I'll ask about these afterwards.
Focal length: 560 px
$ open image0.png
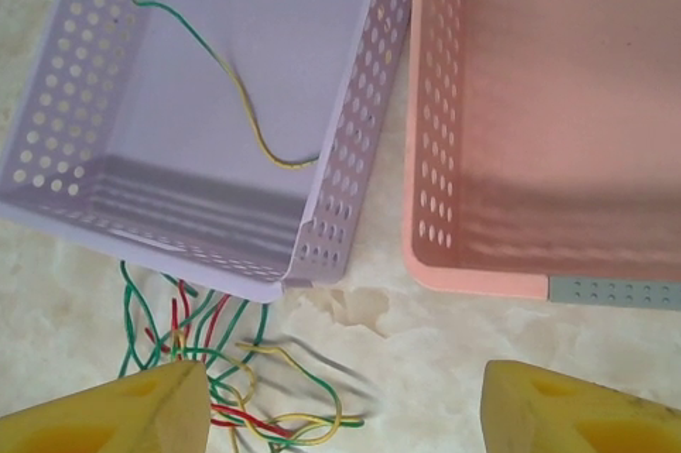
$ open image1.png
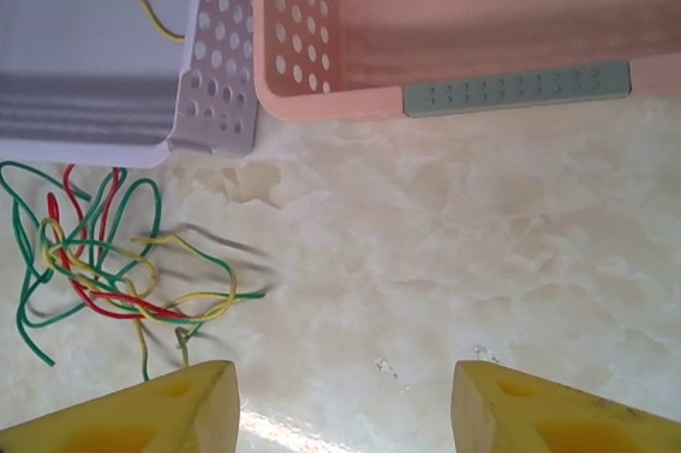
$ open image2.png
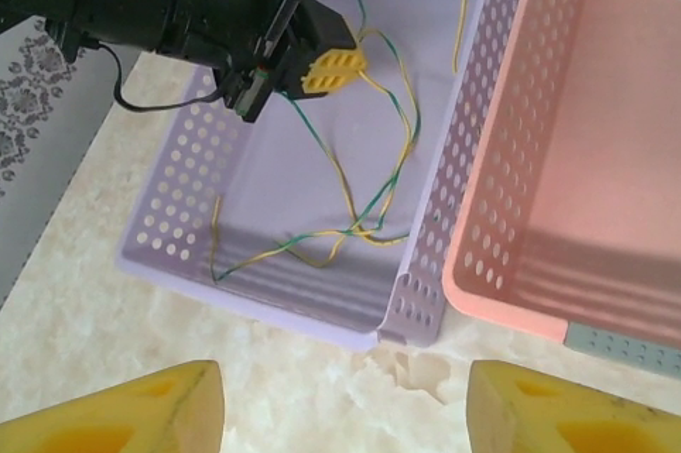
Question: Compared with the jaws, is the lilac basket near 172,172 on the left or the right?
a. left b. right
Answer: a

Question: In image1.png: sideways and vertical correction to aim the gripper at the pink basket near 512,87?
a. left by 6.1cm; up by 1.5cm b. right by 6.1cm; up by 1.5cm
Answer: b

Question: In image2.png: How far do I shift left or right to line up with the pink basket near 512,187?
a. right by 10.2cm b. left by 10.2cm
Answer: a

